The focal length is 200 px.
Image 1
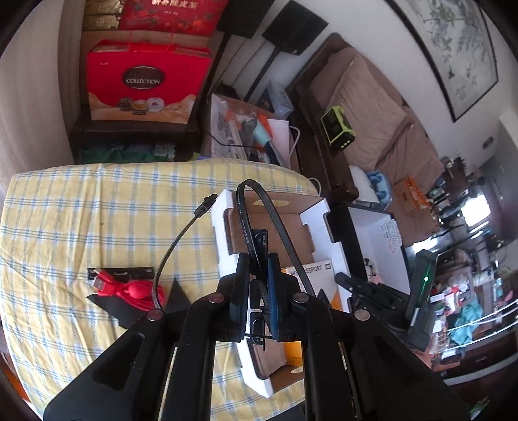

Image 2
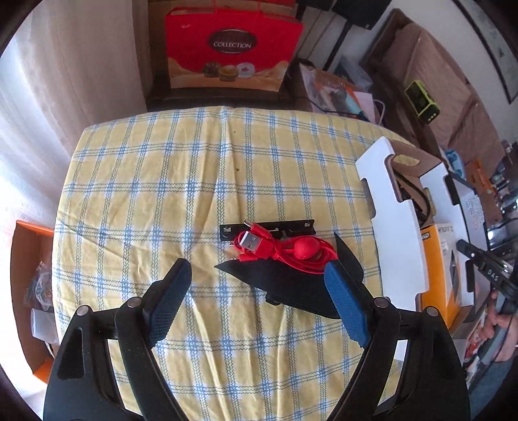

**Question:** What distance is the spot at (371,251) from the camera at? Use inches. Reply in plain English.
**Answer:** In this image, the depth of the spot at (371,251) is roughly 8 inches.

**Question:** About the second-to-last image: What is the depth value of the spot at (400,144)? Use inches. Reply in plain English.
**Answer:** The scene depth at the spot at (400,144) is 41 inches.

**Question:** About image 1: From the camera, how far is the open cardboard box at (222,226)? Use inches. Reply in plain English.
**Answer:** The open cardboard box at (222,226) is at a depth of 9 inches.

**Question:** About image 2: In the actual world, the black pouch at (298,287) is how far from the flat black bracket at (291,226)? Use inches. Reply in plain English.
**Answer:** A straight line from the black pouch at (298,287) to the flat black bracket at (291,226) would be 2 inches long.

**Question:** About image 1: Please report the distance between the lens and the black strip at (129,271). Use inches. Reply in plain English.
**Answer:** The scene depth at the black strip at (129,271) is 8 inches.

